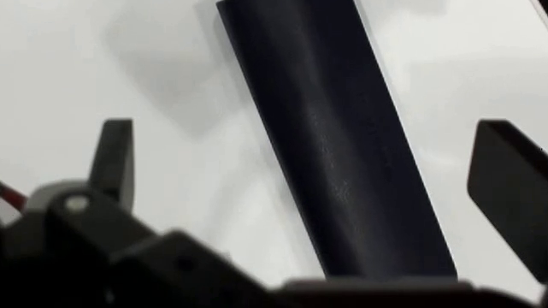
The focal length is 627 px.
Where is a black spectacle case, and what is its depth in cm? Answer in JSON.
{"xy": [340, 121], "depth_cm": 27.8}
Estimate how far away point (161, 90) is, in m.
0.329
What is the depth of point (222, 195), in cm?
33.0
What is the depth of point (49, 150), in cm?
34.6
